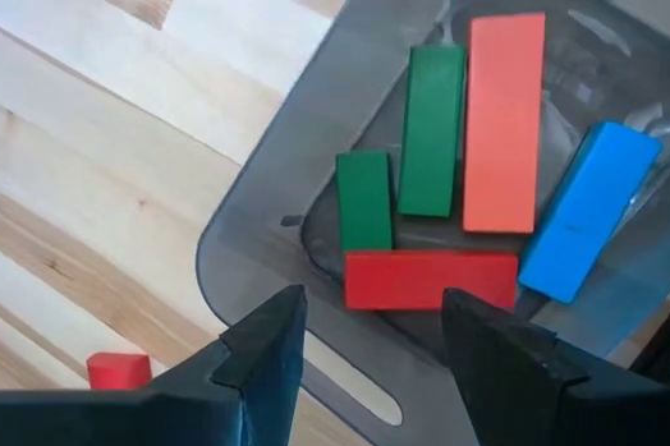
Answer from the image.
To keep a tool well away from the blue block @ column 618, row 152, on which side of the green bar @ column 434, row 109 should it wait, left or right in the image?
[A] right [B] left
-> B
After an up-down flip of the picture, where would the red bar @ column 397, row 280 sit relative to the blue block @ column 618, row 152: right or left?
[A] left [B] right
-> A
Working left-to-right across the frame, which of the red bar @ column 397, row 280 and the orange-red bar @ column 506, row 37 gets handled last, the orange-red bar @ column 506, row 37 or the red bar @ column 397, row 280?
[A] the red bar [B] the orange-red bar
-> B
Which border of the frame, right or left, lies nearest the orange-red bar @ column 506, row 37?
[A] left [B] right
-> B
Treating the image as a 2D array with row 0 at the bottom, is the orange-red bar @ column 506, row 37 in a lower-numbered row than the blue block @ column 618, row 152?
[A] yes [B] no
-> B
